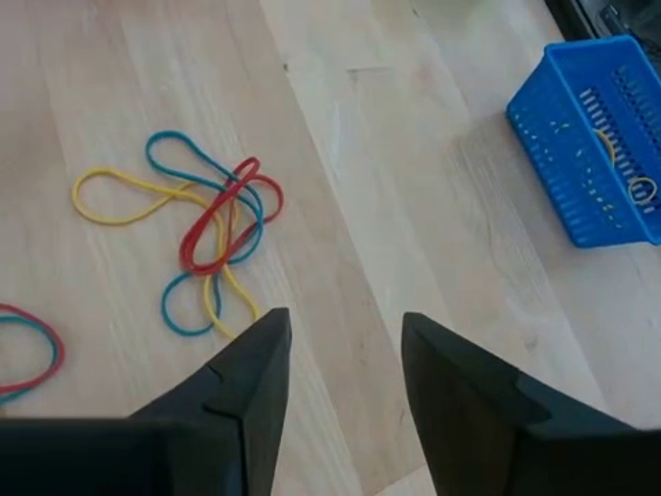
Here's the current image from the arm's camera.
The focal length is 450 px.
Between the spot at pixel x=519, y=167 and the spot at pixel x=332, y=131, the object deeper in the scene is the spot at pixel x=519, y=167.
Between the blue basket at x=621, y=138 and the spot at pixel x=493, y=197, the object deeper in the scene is the blue basket at x=621, y=138.
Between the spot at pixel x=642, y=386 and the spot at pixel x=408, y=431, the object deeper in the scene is the spot at pixel x=642, y=386.
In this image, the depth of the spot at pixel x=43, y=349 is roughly 18.9 centimeters.
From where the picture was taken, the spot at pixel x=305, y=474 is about 21.6 centimeters away.
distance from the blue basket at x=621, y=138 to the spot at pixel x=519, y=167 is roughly 10.5 centimeters
